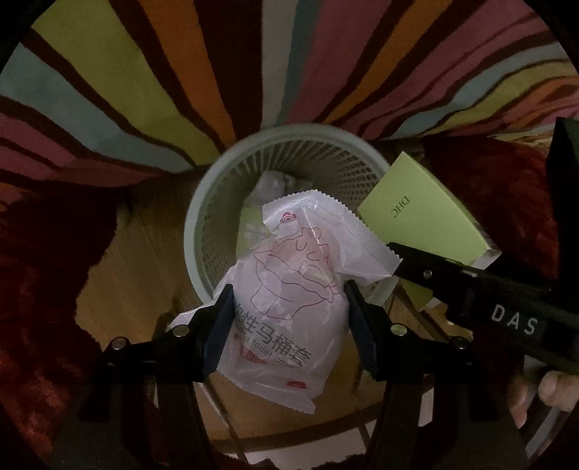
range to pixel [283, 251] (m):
0.107
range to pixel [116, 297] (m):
0.394
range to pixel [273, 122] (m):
0.157
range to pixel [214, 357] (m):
0.078
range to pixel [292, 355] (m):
0.093
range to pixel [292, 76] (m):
0.094
